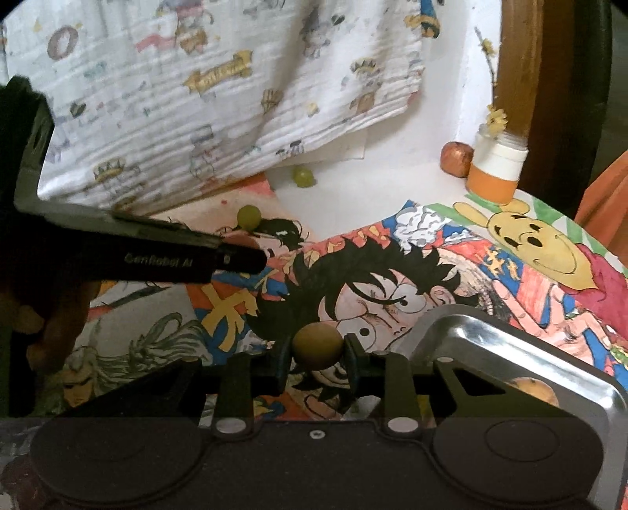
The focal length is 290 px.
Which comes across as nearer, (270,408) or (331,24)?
(270,408)

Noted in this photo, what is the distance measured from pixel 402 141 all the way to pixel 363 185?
0.121m

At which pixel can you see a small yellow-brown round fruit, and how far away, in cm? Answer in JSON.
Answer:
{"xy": [317, 346], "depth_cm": 12.9}

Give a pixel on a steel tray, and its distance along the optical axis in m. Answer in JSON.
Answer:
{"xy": [522, 353], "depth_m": 0.166}

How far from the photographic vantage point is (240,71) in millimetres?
233

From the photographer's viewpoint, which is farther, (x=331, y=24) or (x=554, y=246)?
(x=554, y=246)

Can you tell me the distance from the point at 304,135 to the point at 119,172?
0.689ft

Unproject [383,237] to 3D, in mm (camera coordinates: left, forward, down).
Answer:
(-67, 290, -33)

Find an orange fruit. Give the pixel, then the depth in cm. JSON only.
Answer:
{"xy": [536, 388], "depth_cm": 10.2}

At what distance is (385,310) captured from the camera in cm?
21.5

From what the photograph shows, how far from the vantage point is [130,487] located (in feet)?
0.103

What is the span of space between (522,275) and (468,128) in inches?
14.27

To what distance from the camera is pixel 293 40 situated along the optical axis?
23.9 cm

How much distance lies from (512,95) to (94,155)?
0.574 meters

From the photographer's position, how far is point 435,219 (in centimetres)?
29.2

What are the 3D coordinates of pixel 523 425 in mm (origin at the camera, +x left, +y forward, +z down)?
(-45, 45, 34)

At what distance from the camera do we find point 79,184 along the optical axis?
0.211 metres

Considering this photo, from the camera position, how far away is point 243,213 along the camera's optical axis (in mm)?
289

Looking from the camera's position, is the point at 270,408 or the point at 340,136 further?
the point at 340,136

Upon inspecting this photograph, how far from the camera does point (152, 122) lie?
222mm
